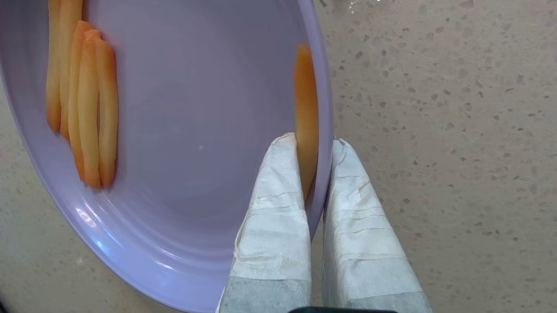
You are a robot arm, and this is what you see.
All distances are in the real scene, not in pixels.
How far off is the spot at pixel 88,282 from the spot at pixel 261,108? Round it. Reply in plain English.
The vector from the spot at pixel 261,108 to the spot at pixel 88,282 has a length of 21 centimeters.
How far off is the spot at pixel 241,101 from the spot at pixel 127,198? Round it. Reply in plain English.
The vector from the spot at pixel 127,198 to the spot at pixel 241,101 has a length of 11 centimeters.
How far off is the spot at pixel 180,158 from the spot at pixel 170,249? Round it. Reply in plain English.
The vector from the spot at pixel 170,249 to the spot at pixel 180,158 has a length of 6 centimeters.
Guess how far the spot at pixel 261,108 is from the lens. Round it. Reply in plain English.
Looking through the camera, the spot at pixel 261,108 is about 17 centimeters away.
So is the spot at pixel 88,282 further from the camera than 20 centimeters, would you say? Yes or no?
yes
In this picture, how far from the camera is the spot at pixel 489,104? Round it. Reply in plain English.
From where the picture was taken, the spot at pixel 489,104 is about 16 centimeters away.
Guess how far the spot at pixel 127,198 is from the lens. Round it. Reply in plain English.
The estimated depth of the spot at pixel 127,198 from the camera is 22 centimeters.
Tell me the distance from the viewpoint to the spot at pixel 180,158. Round it. Reply in plain English.
The depth of the spot at pixel 180,158 is 20 centimeters.
